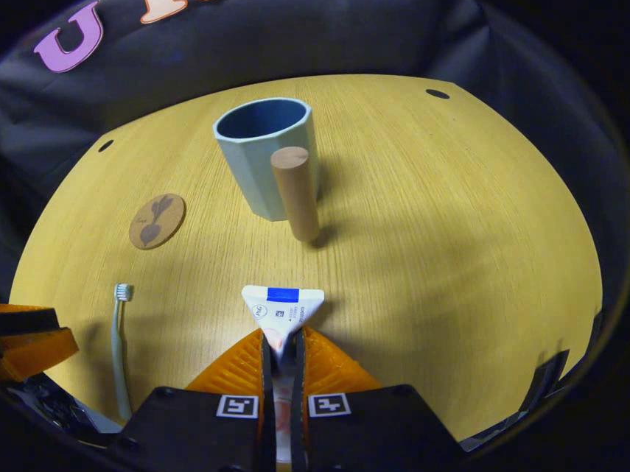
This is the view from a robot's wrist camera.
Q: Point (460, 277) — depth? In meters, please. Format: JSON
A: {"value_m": 0.169}
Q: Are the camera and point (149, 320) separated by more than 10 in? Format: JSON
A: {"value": false}
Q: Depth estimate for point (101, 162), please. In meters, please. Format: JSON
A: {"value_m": 0.357}
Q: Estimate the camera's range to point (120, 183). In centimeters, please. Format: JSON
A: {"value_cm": 28.9}
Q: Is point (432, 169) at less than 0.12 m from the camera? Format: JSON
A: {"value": false}
